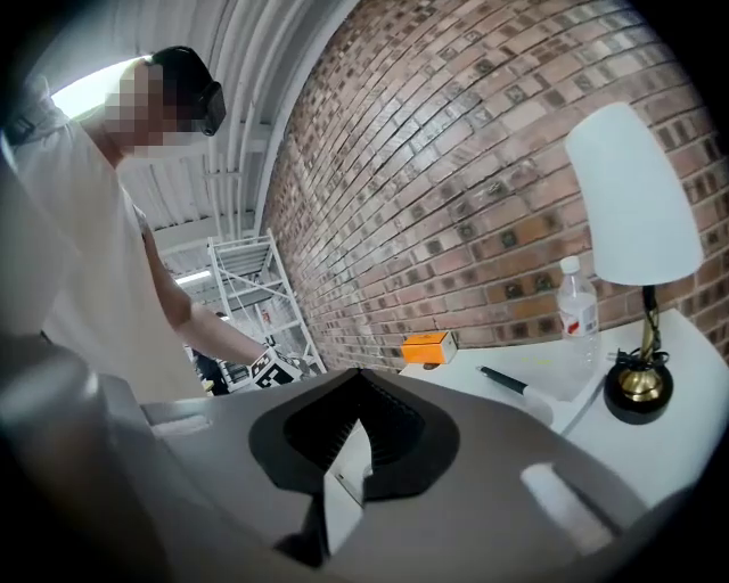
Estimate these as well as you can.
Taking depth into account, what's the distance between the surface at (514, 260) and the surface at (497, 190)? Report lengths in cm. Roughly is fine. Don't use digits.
eighteen centimetres
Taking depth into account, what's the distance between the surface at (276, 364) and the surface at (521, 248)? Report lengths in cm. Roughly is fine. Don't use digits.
sixty centimetres
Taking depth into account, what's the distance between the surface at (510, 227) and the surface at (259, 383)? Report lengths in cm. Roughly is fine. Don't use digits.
sixty-four centimetres
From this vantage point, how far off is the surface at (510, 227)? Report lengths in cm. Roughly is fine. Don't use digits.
thirty-four centimetres
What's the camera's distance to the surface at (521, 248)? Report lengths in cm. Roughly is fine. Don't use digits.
thirty-four centimetres
